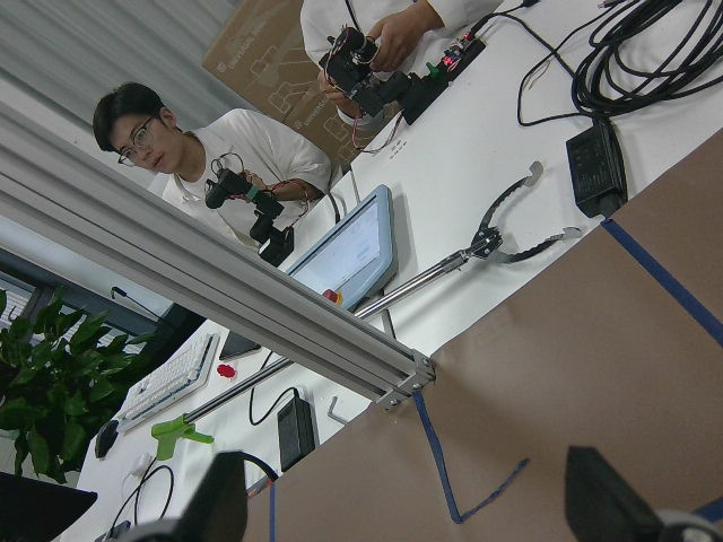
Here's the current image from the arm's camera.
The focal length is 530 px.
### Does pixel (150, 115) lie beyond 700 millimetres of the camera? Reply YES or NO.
YES

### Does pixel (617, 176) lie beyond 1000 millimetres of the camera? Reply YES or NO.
NO

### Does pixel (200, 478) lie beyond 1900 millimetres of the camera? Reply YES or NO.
NO

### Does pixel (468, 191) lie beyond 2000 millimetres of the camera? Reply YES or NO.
NO

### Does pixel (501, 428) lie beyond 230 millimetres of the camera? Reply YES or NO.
YES

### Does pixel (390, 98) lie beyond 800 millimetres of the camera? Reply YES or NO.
YES

